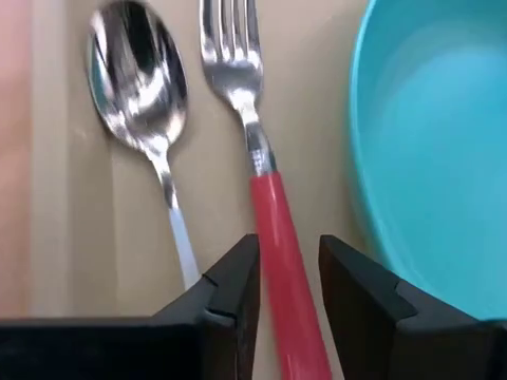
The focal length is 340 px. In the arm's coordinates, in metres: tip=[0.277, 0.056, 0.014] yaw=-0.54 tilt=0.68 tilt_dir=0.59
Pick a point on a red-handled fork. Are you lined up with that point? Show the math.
Red-handled fork: at (248, 127)
Going straight down, the gripper lands at: (270, 258)
Gap right in the picture ~ -0.008 m
Gap up in the picture ~ 0.057 m
Picture right, in the arm's axes = (cos(yaw), sin(yaw)) = (cos(-0.54), sin(-0.54)) = (0.858, -0.514)
Picture up, in the arm's axes = (-sin(yaw), cos(yaw)) = (0.514, 0.858)
Move = gap right * picture right + gap up * picture up = -0.008 * (0.858, -0.514) + 0.057 * (0.514, 0.858) = (0.022, 0.053) m
New position = tip + move = (0.277, 0.056) + (0.022, 0.053) = (0.299, 0.109) m
Length of the move = sqrt(0.022**2 + 0.053**2) = 0.057 m
Lined up (within 0.02 m)? 0.057 >= 0.02, so no
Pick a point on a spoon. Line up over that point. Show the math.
Spoon: at (137, 74)
Going straight down, the gripper lands at: (270, 258)
Gap right in the picture ~ -0.056 m
Gap up in the picture ~ 0.075 m
Picture right, in the arm's axes = (cos(yaw), sin(yaw)) = (cos(-0.54), sin(-0.54)) = (0.858, -0.514)
Picture up, in the arm's axes = (-sin(yaw), cos(yaw)) = (0.514, 0.858)
Move = gap right * picture right + gap up * picture up = -0.056 * (0.858, -0.514) + 0.075 * (0.514, 0.858) = (-0.009, 0.093) m
New position = tip + move = (0.277, 0.056) + (-0.009, 0.093) = (0.268, 0.149) m
Length of the move = sqrt((-0.009)**2 + 0.093**2) = 0.093 m
Lined up before the move (within 0.02 m)? 0.093 >= 0.02, so no
